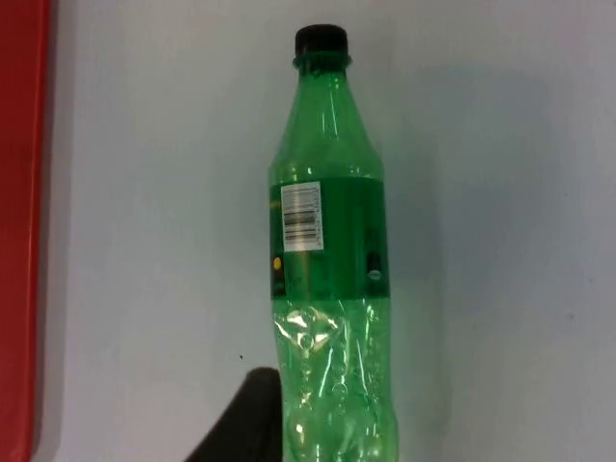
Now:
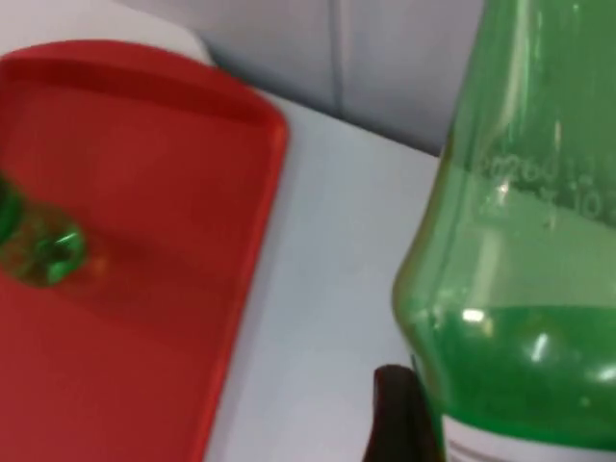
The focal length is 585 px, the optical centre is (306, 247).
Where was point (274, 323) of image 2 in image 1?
[74, 186]
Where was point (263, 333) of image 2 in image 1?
[64, 201]
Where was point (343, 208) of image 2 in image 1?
[121, 24]
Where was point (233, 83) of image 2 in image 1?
out of view
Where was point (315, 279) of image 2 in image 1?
[109, 121]
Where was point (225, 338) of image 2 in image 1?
[20, 218]
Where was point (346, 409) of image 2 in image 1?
[180, 260]
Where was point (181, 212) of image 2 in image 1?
out of view
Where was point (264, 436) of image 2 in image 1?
[95, 313]
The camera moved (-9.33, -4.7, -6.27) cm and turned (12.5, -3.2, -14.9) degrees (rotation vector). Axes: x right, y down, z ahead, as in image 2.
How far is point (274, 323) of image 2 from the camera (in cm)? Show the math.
In image 1: (74, 186)
Lens distortion: small
Corrected for the turn = (74, 186) rotated by (-12.5, 3.2, 14.9) degrees = (119, 261)
Parallax in x = 119 - 274 = -155 px
Pixels from centre = 119 - 306 = -187 px
Depth = (focal length * move right - pixels from centre * move ahead) / parallax = (585 * (-9.33) - (-187) * (-6.27)) / (-155) = (-5458.05 - 1172.49) / (-155) = -6630.54 / (-155) = 42.8 cm
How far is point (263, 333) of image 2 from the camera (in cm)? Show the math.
In image 1: (64, 201)
Lens distortion: small
Corrected for the turn = (64, 201) rotated by (-12.5, 3.2, 14.9) degrees = (105, 272)
Parallax in x = 105 - 263 = -158 px
Pixels from centre = 105 - 306 = -201 px
Depth = (focal length * move right - pixels from centre * move ahead) / parallax = (585 * (-9.33) - (-201) * (-6.27)) / (-158) = (-5458.05 - 1260.27) / (-158) = -6718.32 / (-158) = 42.5 cm
